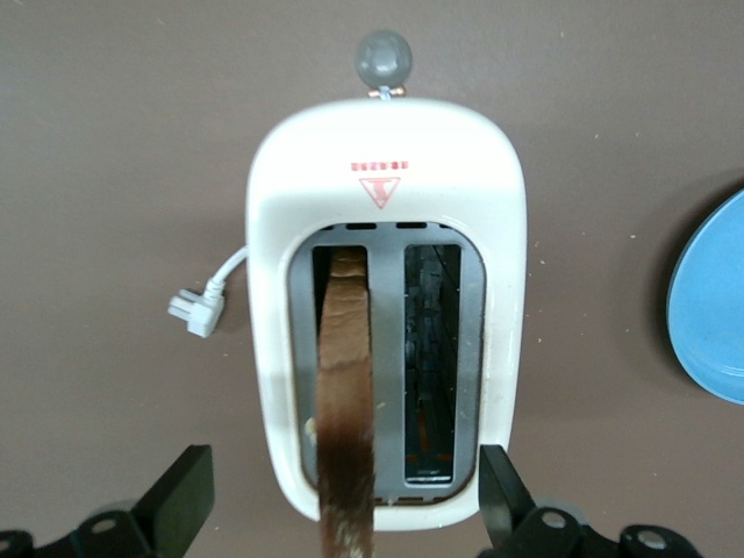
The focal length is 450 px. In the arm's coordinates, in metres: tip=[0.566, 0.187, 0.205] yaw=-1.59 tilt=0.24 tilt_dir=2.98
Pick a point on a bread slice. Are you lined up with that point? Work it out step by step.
Bread slice: pixel (347, 408)
Going straight down, the gripper lands at: (347, 454)
Offset right in the picture ≈ 0.003 m
Offset up in the picture ≈ 0.025 m
Picture right, in the arm's axes = (cos(yaw), sin(yaw)) = (cos(-1.59), sin(-1.59)) = (-0.019, -1.000)
Picture up, in the arm's axes = (-sin(yaw), cos(yaw)) = (1.000, -0.019)
Move = offset right · picture right + offset up · picture up = 0.003 · (-0.019, -1.000) + 0.025 · (1.000, -0.019) = (0.025, -0.003) m
Target = tip + move = (0.566, 0.187) + (0.025, -0.003) = (0.591, 0.184) m
Length of the move = √(0.025² + (-0.003)²) = 0.025 m
Lined up (within 0.02 m)? 0.025 ≥ 0.02, so no
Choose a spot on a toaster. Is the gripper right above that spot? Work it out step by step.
Toaster: pixel (388, 176)
Going straight down, the gripper lands at: (347, 454)
Offset right in the picture ≈ 0.016 m
Offset up in the picture ≈ 0.093 m
Picture right, in the arm's axes = (cos(yaw), sin(yaw)) = (cos(-1.59), sin(-1.59)) = (-0.019, -1.000)
Picture up, in the arm's axes = (-sin(yaw), cos(yaw)) = (1.000, -0.019)
Move = offset right · picture right + offset up · picture up = 0.016 · (-0.019, -1.000) + 0.093 · (1.000, -0.019) = (0.093, -0.018) m
Target = tip + move = (0.566, 0.187) + (0.093, -0.018) = (0.659, 0.169) m
Length of the move = √(0.093² + (-0.018)²) = 0.095 m
Lined up (within 0.02 m)? 0.095 ≥ 0.02, so no
